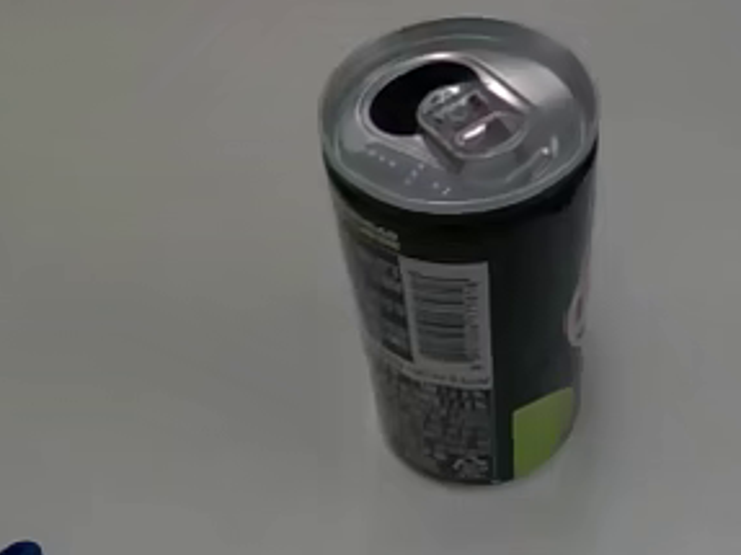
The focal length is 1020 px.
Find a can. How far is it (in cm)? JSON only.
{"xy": [460, 189], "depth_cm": 17.7}
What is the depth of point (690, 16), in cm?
35.7
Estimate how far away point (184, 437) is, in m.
0.26
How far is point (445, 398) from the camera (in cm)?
21.7
